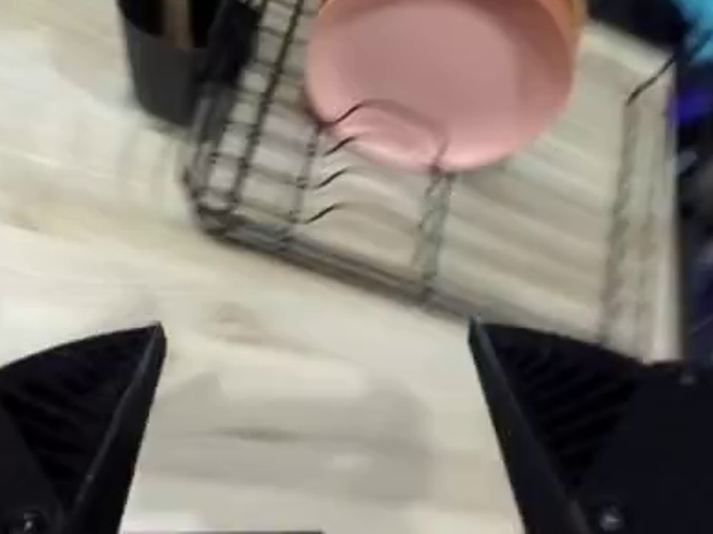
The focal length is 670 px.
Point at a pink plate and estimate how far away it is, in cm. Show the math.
Location: (441, 48)
Endpoints: (306, 65), (572, 65)
Apparent size = 572 - 306 = 266 px
True size ~ 17.4 cm
Depth = focal length * true size / apparent size = 670 * 17.4 / 266 = 43.8 cm
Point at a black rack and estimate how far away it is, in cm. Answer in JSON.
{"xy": [269, 162], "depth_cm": 49.1}
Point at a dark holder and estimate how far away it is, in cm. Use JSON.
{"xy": [170, 69], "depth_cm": 37.6}
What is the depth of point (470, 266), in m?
0.525
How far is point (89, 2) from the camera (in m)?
0.474
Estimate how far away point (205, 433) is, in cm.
43.7
